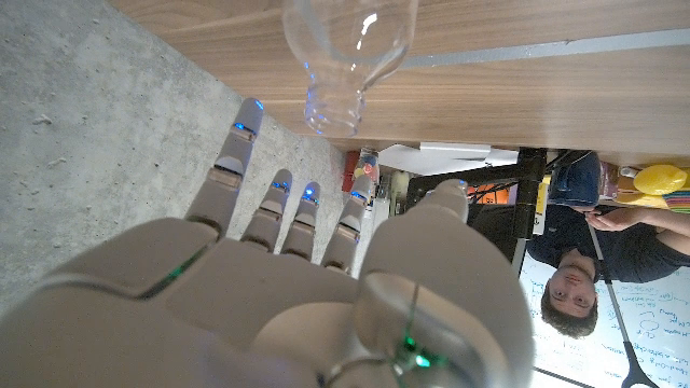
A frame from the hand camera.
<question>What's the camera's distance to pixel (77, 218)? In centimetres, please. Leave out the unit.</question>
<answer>26.9</answer>
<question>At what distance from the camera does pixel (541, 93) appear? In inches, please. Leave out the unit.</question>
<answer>11.3</answer>
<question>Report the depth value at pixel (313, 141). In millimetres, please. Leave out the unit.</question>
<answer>682</answer>
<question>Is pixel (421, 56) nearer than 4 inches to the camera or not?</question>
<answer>No.</answer>
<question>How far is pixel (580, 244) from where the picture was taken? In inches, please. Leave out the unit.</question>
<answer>42.8</answer>
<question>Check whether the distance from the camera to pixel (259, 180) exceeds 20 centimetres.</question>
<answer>Yes.</answer>
